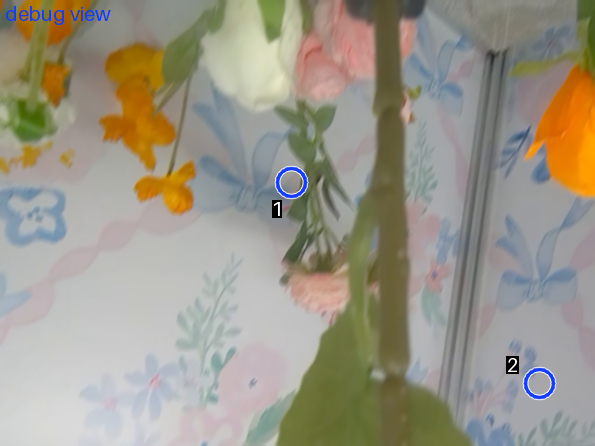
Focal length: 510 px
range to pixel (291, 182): 72.2 cm
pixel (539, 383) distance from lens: 69.0 cm
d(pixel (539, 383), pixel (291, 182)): 44.9 cm
